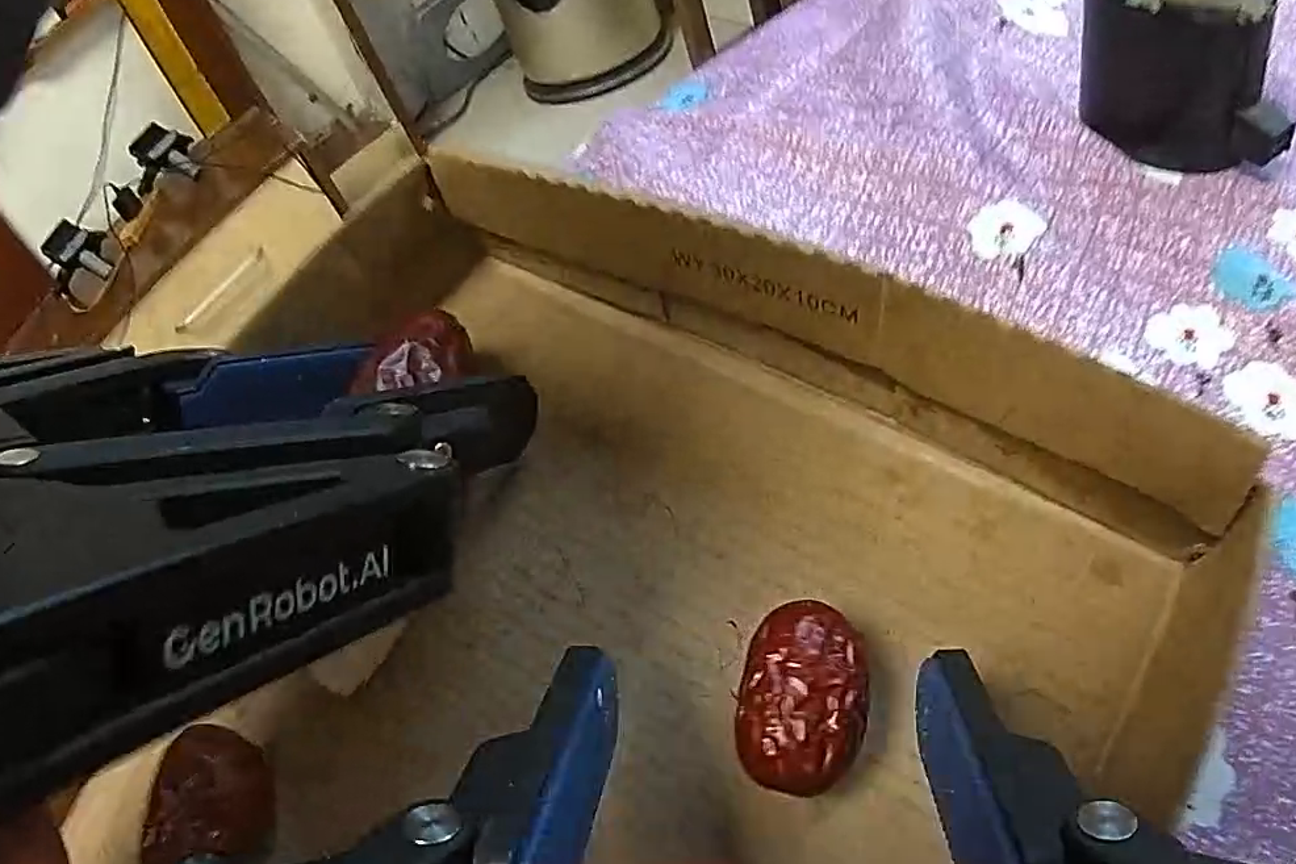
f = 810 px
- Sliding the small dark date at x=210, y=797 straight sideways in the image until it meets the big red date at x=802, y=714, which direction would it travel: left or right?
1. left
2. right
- 2
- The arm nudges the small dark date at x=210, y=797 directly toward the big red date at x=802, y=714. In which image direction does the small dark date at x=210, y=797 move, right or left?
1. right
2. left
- 1
